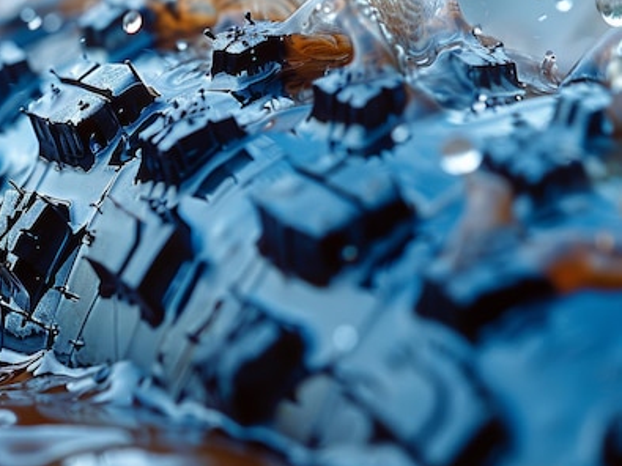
Q: How far does the camera sit from the tread block at (479, 296) in cm? Number only.
A: 16.5
